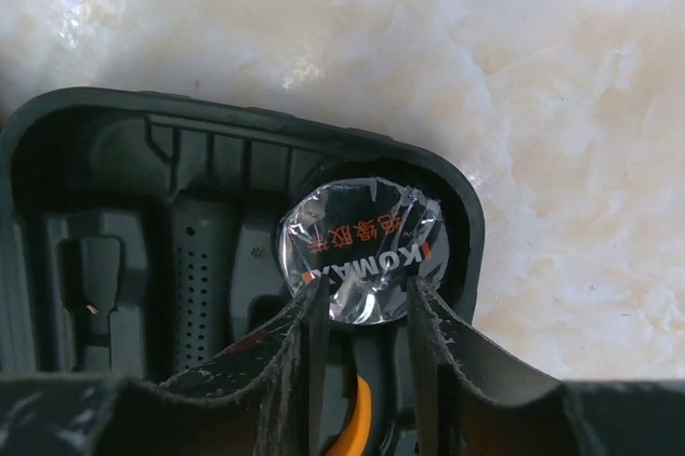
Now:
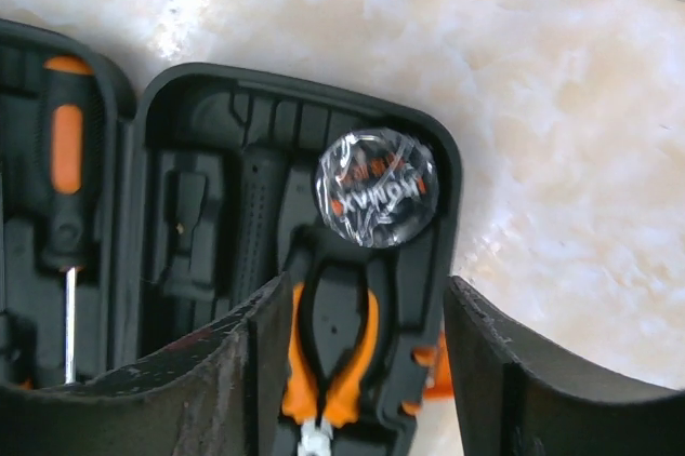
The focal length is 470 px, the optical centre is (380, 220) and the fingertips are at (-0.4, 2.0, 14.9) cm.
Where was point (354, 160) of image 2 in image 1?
[331, 222]
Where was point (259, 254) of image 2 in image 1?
[207, 337]
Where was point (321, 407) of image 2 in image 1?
out of view
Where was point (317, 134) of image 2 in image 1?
[275, 173]
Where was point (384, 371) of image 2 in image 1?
out of view
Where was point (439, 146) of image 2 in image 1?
[449, 192]
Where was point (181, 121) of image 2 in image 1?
[73, 161]
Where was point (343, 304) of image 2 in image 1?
[326, 387]
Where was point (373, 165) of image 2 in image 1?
[359, 228]
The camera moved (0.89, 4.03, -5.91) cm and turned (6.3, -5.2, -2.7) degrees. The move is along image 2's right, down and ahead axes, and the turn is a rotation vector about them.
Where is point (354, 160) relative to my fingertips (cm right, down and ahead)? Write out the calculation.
Same point in image 1: (331, 222)
Lens distortion: small
Corrected for the turn = (331, 222) rotated by (-6.3, 5.2, 2.7) degrees = (372, 272)
Disparity in y = 272 - 160 = 112 px
Pixels from centre = 272 - 220 = 52 px
Depth = (focal length · move down - pixels from centre · move ahead) / disparity = (470 · 4.03 - 52 · (-5.91)) / 112 = (1894.1 - (-307.32)) / 112 = 2201.42 / 112 = 19.7 cm
Right of the camera = (x - centre x) · depth / focal length = (354 - 380) · 19.7 / 470 = -1.1 cm
Down from the camera = (y - centre y) · depth / focal length = (160 - 220) · 19.7 / 470 = -2.5 cm
Offset = (right, down, depth) - fingertips = (-1.1, -2.5, 19.7) - (-0.4, 2.0, 14.9) = (-0.7, -4.5, 4.8) cm
Between the fingers? no
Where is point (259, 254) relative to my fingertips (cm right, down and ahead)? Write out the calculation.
Same point in image 1: (207, 337)
Lens distortion: small
Corrected for the turn = (207, 337) rotated by (-6.3, 5.2, 2.7) degrees = (243, 382)
Disparity in y = 382 - 254 = 128 px
Pixels from centre = 382 - 220 = 162 px
Depth = (focal length · move down - pixels from centre · move ahead) / disparity = (470 · 4.03 - 162 · (-5.91)) / 128 = (1894.1 - (-957.42)) / 128 = 2851.52 / 128 = 22.3 cm
Right of the camera = (x - centre x) · depth / focal length = (259 - 380) · 22.3 / 470 = -5.7 cm
Down from the camera = (y - centre y) · depth / focal length = (254 - 220) · 22.3 / 470 = 1.6 cm
Offset = (right, down, depth) - fingertips = (-5.7, 1.6, 22.3) - (-0.4, 2.0, 14.9) = (-5.3, -0.4, 7.4) cm
Between the fingers? no
